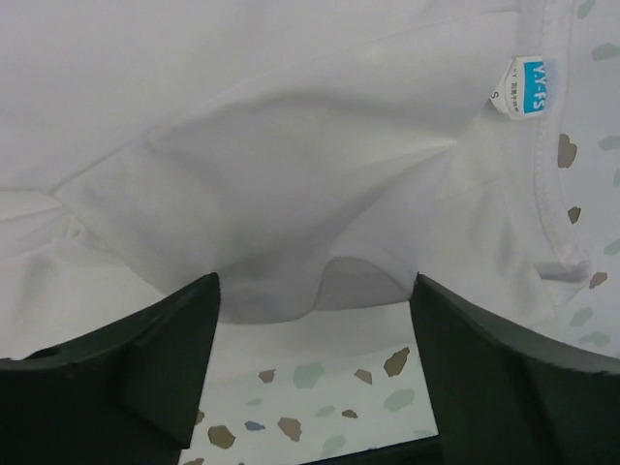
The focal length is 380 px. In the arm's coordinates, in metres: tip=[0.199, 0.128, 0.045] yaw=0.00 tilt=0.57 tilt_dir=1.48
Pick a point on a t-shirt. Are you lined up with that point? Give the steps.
T-shirt: at (313, 152)
Going straight down, the gripper lands at: (310, 254)
Error right in the image: about 0.001 m
Error up in the image: about 0.048 m
Image right, in the arm's axes = (cos(yaw), sin(yaw)) = (cos(0.00), sin(0.00)) = (1.000, 0.000)
Image up, in the arm's axes = (-sin(yaw), cos(yaw)) = (0.000, 1.000)
Move = error right * image right + error up * image up = 0.001 * (1.000, 0.000) + 0.048 * (0.000, 1.000) = (0.001, 0.048) m
New position = tip + move = (0.199, 0.128) + (0.001, 0.048) = (0.200, 0.176) m
Length of the move = sqrt(0.001^2 + 0.048^2) = 0.048 m
Lined up (within 0.02 m)? 0.048 >= 0.02, so no
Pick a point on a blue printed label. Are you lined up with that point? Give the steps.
Blue printed label: at (535, 92)
Going straight down, the gripper lands at: (310, 254)
Error right in the image: about 0.099 m
Error up in the image: about 0.074 m
Image right, in the arm's axes = (cos(yaw), sin(yaw)) = (cos(0.00), sin(0.00)) = (1.000, 0.000)
Image up, in the arm's axes = (-sin(yaw), cos(yaw)) = (0.000, 1.000)
Move = error right * image right + error up * image up = 0.099 * (1.000, 0.000) + 0.074 * (0.000, 1.000) = (0.099, 0.074) m
New position = tip + move = (0.199, 0.128) + (0.099, 0.074) = (0.298, 0.202) m
Length of the move = sqrt(0.099^2 + 0.074^2) = 0.124 m
Lined up (within 0.02 m)? 0.124 >= 0.02, so no
